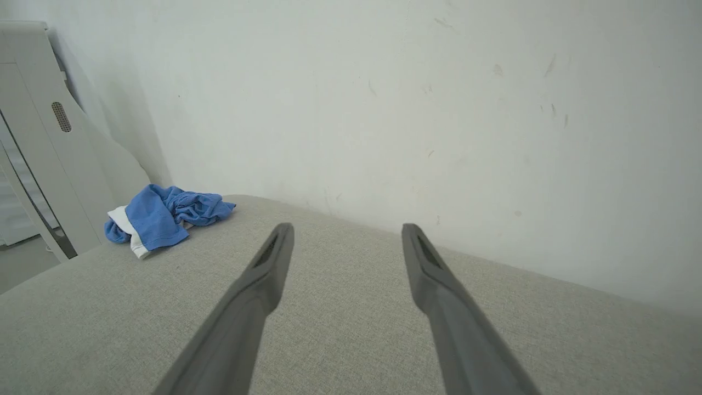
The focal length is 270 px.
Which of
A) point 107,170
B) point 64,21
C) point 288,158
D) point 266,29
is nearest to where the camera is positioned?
point 266,29

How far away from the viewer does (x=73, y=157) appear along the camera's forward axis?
78.4 cm

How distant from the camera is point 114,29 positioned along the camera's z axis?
847mm

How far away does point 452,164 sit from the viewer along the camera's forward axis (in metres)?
0.460

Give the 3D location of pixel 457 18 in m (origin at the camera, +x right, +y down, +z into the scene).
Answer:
(0.150, -0.283, 0.373)

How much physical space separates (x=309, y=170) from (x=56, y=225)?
0.882 metres

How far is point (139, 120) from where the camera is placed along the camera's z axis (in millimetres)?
1004

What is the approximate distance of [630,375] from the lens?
21.6 centimetres

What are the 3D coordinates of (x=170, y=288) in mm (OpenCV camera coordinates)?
(-228, 89, 330)

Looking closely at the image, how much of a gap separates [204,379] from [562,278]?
54.6 centimetres

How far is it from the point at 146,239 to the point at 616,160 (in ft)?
2.234

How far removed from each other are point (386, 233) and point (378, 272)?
136mm

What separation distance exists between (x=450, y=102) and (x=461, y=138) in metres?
0.060

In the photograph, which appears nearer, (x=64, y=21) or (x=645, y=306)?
(x=645, y=306)

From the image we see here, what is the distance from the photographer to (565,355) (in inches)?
9.33

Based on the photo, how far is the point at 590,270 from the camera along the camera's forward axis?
41.0cm

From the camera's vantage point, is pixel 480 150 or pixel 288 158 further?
pixel 288 158

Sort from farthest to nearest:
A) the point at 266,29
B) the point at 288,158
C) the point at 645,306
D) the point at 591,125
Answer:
the point at 288,158 > the point at 266,29 > the point at 591,125 > the point at 645,306

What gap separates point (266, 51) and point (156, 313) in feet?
1.778

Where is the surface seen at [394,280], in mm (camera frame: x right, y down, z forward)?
(54, 79, 338)

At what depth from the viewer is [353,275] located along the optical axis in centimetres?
34.5

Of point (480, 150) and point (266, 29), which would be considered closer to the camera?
point (480, 150)

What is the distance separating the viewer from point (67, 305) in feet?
1.048
